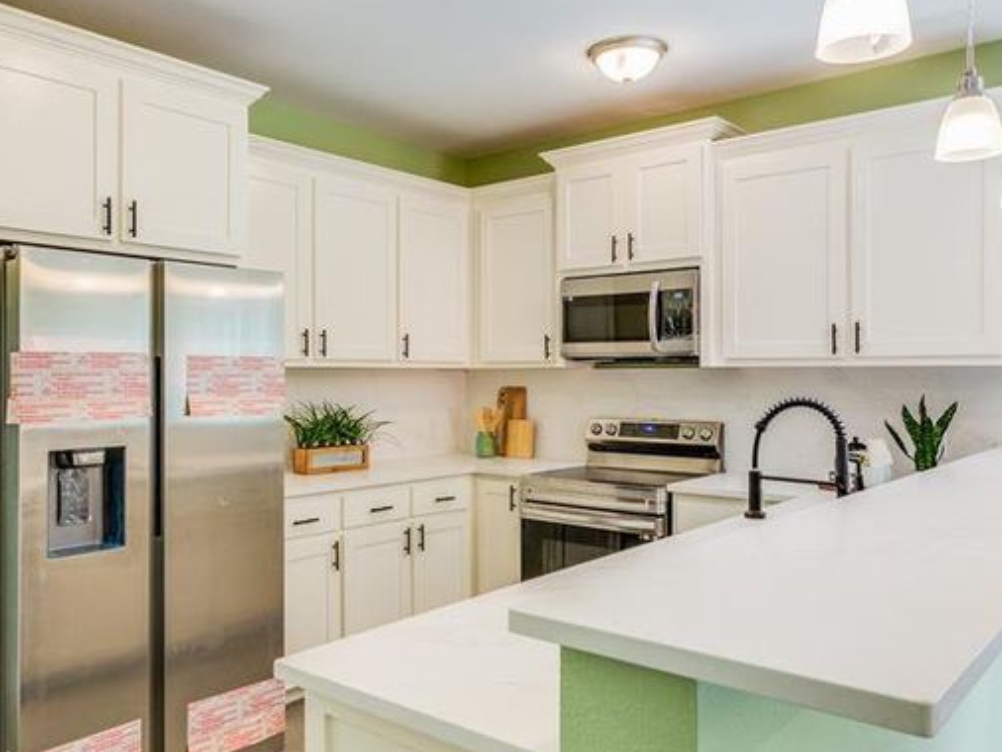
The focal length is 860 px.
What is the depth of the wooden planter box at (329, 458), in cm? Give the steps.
Edges: (291, 461), (369, 459)
Physical size ≈ 36.2 cm
Size in the image = √((369 − 291)² + (461 − 459)²) = 78 px
Depth = focal length × physical size ÷ size in the image = 860 × 36.2 ÷ 78 = 399.1 cm
